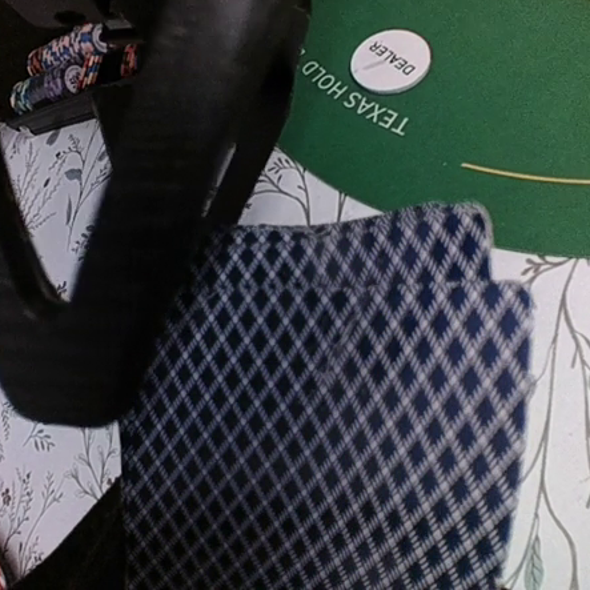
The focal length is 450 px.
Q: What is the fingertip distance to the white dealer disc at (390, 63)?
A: 232mm
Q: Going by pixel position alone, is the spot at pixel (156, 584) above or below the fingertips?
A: below
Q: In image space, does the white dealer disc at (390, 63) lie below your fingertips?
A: no
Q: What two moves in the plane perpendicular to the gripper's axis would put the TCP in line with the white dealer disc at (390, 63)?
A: 76mm right; 90mm up
